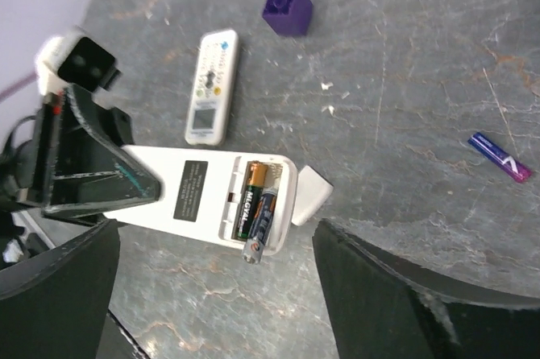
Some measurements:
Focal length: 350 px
[request] To center the gripper on the purple-blue battery at (504, 161), go left or right?
[reply] right
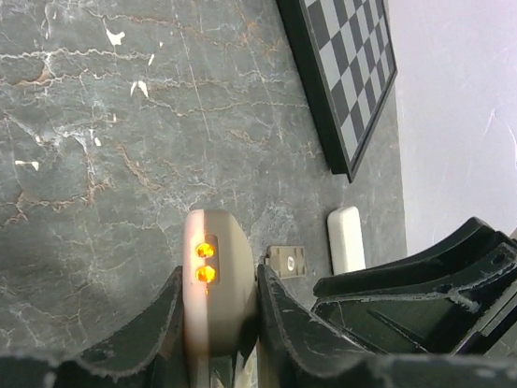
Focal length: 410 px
[request] To center the gripper on the chessboard at (336, 28), go left or right?
[reply] right
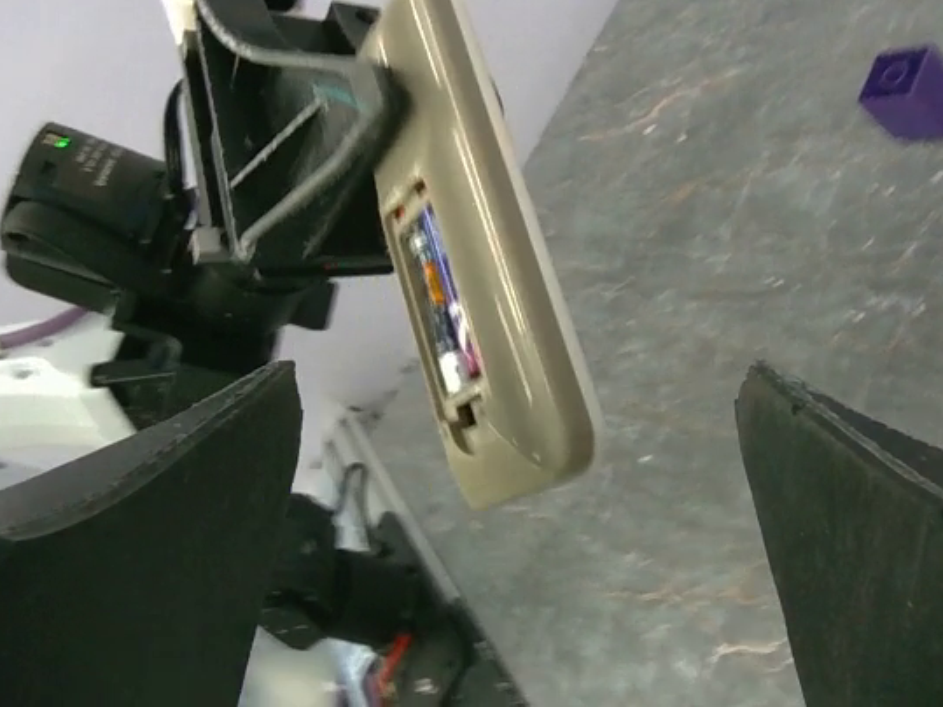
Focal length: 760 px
[request] To center the gripper on the small purple block at (914, 86), go left or right?
[reply] right
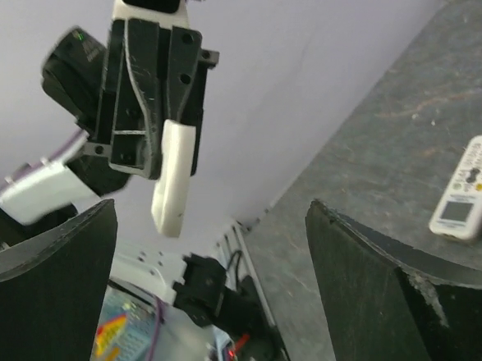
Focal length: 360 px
[request] To center the gripper on the white remote at (464, 208), go left or right?
[reply] right
